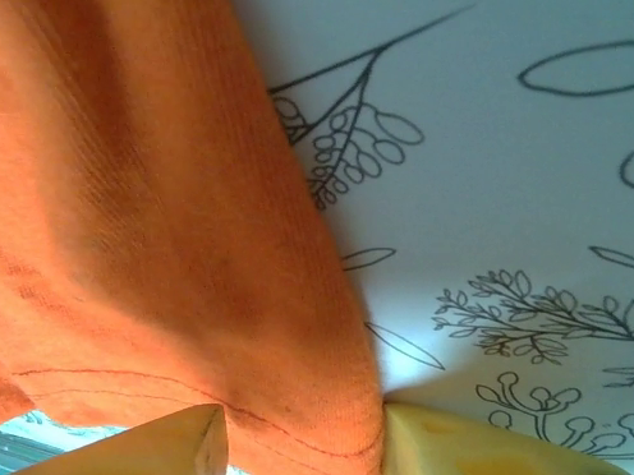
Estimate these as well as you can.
Depth to pixel (x=207, y=234), please.
A) 6.2 centimetres
B) 13.7 centimetres

A

What's the z-distance of pixel (x=378, y=407) from the camera?
A) 8.3 centimetres
B) 2.9 centimetres
C) 1.7 centimetres
D) 4.9 centimetres

A

What is the distance between pixel (x=45, y=188) and pixel (x=210, y=439), measured point to point?
A) 4.5 centimetres
B) 2.3 centimetres
C) 1.1 centimetres

A

how about pixel (x=491, y=428), is it farther than 11 centimetres from the camera
A) Yes
B) No

B

